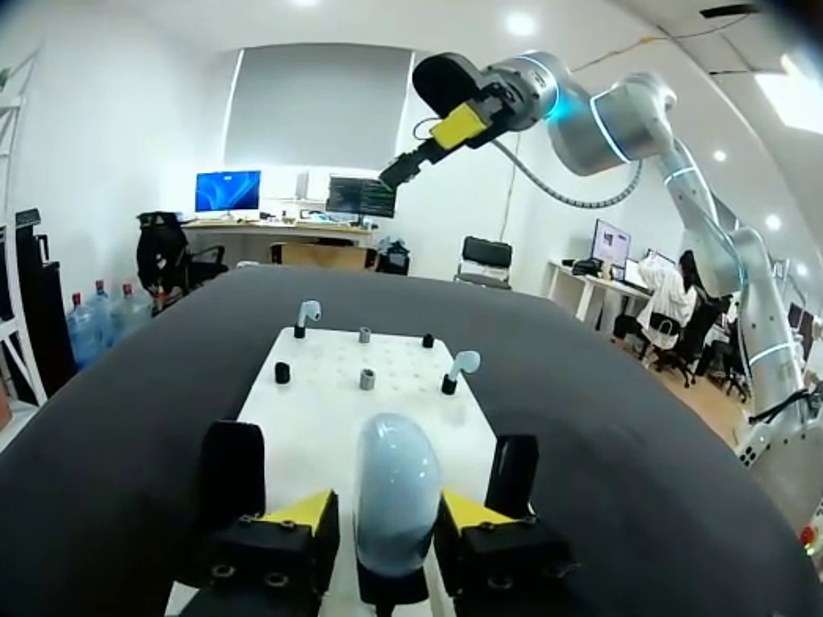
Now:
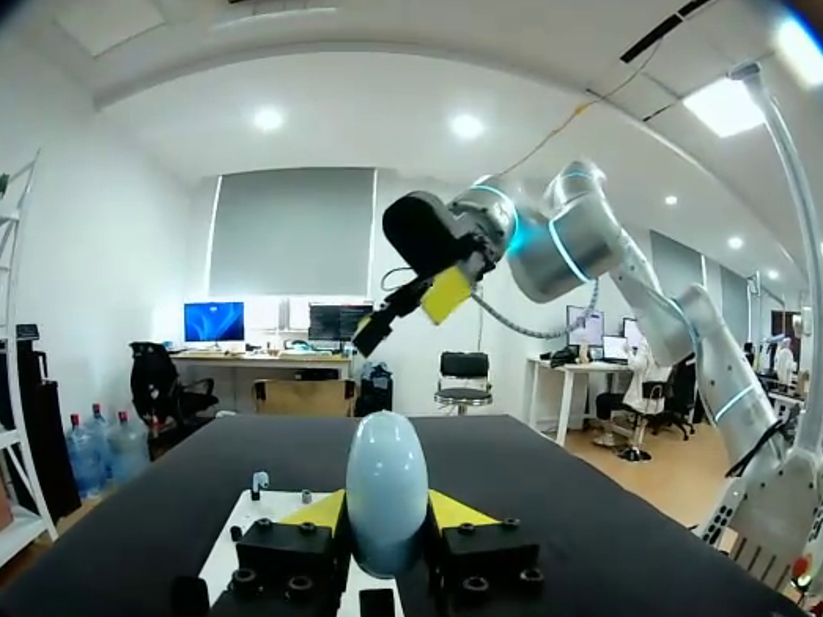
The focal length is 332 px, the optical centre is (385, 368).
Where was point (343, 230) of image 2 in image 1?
[373, 107]
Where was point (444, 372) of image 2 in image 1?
[465, 256]
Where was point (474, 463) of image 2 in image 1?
[529, 332]
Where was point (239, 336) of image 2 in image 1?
[254, 204]
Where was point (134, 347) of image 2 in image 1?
[142, 218]
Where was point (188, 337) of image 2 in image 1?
[198, 207]
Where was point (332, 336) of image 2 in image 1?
[352, 208]
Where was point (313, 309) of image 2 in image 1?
[334, 180]
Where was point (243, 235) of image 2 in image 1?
[264, 107]
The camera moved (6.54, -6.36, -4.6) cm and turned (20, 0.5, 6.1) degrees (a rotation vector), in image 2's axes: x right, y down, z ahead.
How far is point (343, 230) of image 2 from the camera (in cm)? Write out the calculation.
In image 1: (373, 107)
Lens distortion: too large to triangulate
Estimated depth ≈ 274.7 cm
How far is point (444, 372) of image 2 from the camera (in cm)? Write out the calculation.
In image 1: (465, 256)
Lens distortion: small
With the camera's turn undone = (465, 256) rotated by (-20, -0.5, -6.1) degrees = (452, 369)
Shift in x = 452 − 444 = 8 px, too small to triangulate
Estimated depth ≈ 215.9 cm
